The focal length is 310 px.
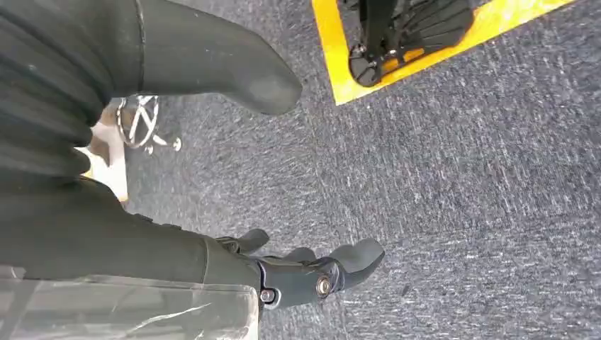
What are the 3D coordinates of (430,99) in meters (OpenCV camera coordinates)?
(0.237, -0.133, 0.560)

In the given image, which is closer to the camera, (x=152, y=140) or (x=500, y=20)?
(x=500, y=20)

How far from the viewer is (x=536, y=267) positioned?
470 millimetres

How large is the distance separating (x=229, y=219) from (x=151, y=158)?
1.616 ft

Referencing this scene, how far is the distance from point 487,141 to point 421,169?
0.118 m

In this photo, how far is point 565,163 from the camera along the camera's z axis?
44.7cm

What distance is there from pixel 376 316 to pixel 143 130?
1025mm

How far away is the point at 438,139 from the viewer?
0.553 m

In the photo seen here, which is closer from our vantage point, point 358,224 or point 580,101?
point 580,101

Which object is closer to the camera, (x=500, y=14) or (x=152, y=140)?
(x=500, y=14)

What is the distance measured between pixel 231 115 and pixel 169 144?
1.123 feet

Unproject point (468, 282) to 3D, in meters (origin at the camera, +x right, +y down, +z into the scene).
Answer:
(0.290, 0.192, 0.527)

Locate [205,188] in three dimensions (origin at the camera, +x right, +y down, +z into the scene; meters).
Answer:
(-0.301, 0.052, 0.970)

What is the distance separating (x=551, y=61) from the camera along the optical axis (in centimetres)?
45.5

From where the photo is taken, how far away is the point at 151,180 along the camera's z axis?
3.851 ft

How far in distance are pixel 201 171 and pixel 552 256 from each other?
882 mm

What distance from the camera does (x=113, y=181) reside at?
1307 millimetres

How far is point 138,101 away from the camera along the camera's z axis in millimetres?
1157

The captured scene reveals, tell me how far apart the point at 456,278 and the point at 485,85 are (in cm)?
33.5

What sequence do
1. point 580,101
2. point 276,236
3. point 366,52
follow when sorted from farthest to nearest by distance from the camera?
point 276,236 > point 366,52 > point 580,101

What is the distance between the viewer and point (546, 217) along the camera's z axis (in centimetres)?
46.2

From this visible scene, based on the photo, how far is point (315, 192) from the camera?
0.716 meters

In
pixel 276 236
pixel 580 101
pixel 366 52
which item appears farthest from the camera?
pixel 276 236
